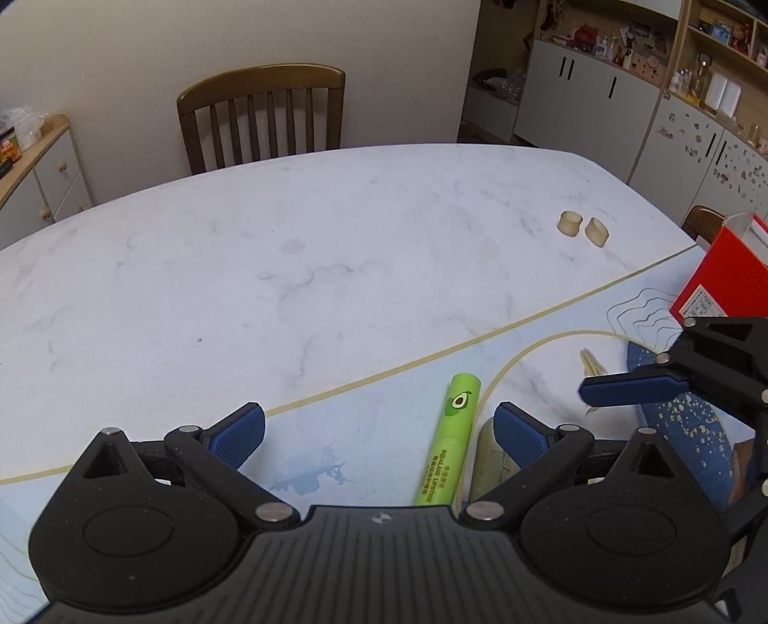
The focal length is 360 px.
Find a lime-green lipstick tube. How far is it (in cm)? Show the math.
Location: (456, 447)
Edges: (433, 436), (468, 447)
Size in pixels = sqrt((468 - 433)^2 + (447 - 436)^2) = 37 px
Physical size ≈ 1.8 cm
Distance from the camera = focal length * physical size / size in pixels = 360 * 1.8 / 37 = 17.5 cm
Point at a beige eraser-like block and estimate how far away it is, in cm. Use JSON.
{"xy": [485, 466], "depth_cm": 15.7}
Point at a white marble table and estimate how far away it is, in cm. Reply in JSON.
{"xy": [288, 250], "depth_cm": 27.1}
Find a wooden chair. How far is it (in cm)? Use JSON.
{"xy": [262, 82], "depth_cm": 74.8}
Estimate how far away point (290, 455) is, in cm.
16.8
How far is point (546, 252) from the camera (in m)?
0.30
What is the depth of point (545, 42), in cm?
168.2
